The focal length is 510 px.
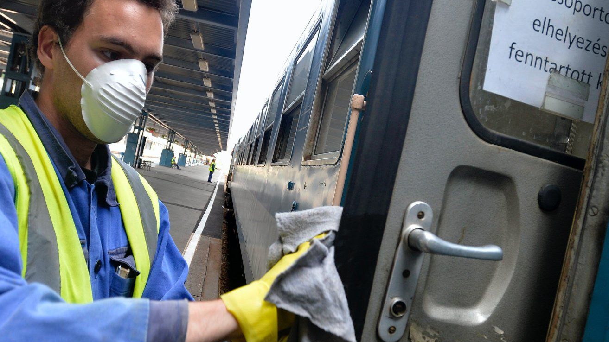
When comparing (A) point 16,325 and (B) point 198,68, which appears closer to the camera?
(A) point 16,325

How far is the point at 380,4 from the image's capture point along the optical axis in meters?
1.35

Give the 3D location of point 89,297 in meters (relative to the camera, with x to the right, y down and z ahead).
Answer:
(-0.52, 0.31, 1.19)

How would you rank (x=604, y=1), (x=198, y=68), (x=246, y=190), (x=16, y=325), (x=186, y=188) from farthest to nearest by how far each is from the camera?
(x=186, y=188)
(x=198, y=68)
(x=246, y=190)
(x=604, y=1)
(x=16, y=325)

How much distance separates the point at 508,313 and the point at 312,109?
126cm

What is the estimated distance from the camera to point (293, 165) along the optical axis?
2.62 meters

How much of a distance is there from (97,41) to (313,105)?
1.07m

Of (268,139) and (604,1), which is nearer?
(604,1)

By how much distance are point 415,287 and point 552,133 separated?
0.57 m

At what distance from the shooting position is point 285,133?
4.08 metres

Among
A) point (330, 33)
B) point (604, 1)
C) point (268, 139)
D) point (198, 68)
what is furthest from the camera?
point (198, 68)

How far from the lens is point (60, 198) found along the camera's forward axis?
3.87ft

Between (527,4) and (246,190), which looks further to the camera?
(246,190)

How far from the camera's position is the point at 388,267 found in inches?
49.3

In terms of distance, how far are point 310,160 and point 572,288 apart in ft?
3.58

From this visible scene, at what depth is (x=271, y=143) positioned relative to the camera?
14.8ft

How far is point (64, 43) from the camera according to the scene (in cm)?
153

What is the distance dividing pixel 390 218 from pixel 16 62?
14218 millimetres

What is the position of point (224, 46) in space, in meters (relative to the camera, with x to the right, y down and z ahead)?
(-1.95, -3.00, 12.35)

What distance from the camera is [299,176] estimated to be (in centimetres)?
233

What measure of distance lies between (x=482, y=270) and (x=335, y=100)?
1.30m

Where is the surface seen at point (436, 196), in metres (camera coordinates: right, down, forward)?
(0.32, 0.06, 1.29)

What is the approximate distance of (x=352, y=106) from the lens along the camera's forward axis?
1.29 m
